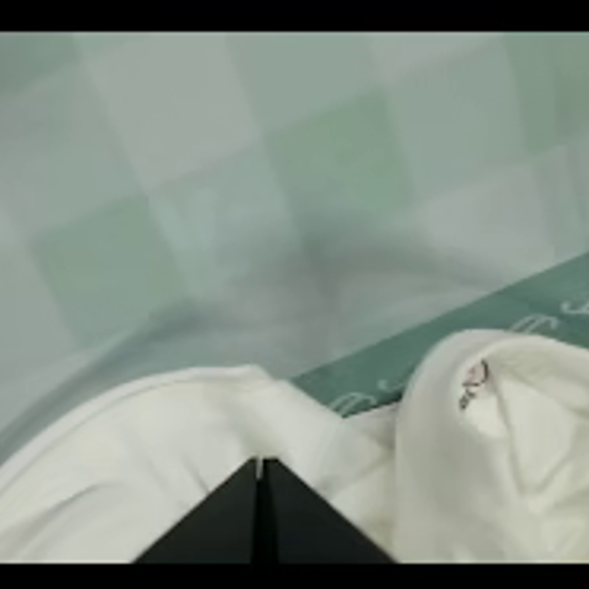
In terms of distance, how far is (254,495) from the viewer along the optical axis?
16.5 cm

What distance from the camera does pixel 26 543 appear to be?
0.261 metres

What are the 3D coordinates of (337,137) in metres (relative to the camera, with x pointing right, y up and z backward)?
(0.014, 0.053, -0.249)

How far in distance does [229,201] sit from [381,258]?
6.0 centimetres

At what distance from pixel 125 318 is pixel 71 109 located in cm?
7.1

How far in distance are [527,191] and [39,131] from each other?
0.171 m

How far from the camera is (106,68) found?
0.222m

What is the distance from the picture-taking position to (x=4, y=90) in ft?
0.712

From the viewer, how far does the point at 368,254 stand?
0.265 m

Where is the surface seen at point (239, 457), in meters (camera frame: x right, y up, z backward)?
(-0.021, -0.061, -0.270)

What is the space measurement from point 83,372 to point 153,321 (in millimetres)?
31

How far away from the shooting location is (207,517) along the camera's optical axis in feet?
0.486

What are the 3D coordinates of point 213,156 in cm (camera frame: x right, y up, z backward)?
(-2.7, 4.5, -24.0)

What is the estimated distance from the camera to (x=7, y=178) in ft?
0.739

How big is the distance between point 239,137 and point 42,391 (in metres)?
0.112

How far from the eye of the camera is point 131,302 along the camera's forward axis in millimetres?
249

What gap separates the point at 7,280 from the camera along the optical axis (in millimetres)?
236
